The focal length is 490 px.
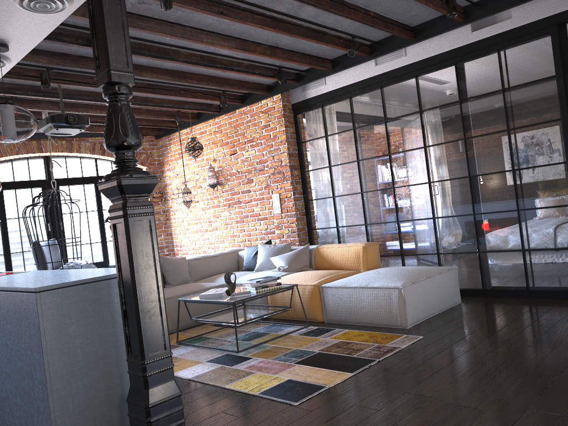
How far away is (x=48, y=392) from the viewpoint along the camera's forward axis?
2124mm

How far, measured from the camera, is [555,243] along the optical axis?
172 inches

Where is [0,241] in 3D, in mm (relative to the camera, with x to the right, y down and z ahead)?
(-22990, 2015, 39936)

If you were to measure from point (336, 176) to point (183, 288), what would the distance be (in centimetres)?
224

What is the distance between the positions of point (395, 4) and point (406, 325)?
8.98ft

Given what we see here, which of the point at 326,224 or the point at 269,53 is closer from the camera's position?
the point at 269,53

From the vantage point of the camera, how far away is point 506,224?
15.2 ft

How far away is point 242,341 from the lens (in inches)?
164

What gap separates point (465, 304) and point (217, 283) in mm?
2602

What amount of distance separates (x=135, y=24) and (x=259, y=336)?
274 cm

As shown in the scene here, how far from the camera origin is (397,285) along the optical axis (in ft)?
13.1

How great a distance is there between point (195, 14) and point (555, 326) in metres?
3.63

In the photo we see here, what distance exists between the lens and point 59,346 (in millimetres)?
2171

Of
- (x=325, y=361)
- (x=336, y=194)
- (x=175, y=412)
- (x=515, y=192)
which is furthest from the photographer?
(x=336, y=194)

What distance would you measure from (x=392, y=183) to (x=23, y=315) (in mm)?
4067

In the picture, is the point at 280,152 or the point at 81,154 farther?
the point at 81,154

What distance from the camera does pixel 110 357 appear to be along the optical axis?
233 cm

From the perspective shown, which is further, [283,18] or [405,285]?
[283,18]

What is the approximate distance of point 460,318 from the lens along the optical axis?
4.10 m

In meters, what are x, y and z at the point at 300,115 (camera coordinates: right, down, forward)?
(0.21, -1.29, 6.30)

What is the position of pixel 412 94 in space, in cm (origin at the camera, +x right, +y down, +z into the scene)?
(136, -129, 519)

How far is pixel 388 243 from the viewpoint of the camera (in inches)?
219

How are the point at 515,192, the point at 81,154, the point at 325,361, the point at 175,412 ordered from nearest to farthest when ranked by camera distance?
the point at 175,412, the point at 325,361, the point at 515,192, the point at 81,154
